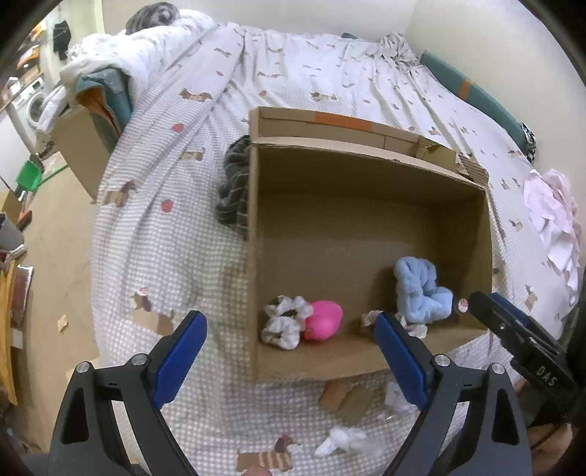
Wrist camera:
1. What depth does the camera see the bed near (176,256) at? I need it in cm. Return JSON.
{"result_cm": 26.6}
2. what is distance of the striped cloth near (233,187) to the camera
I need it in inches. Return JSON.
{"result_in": 10.7}
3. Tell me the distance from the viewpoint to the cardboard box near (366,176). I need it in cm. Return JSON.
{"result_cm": 21.1}
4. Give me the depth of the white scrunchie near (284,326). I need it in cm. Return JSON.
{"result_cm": 22.0}
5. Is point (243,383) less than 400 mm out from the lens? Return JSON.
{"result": true}
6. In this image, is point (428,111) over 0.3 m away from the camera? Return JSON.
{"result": true}
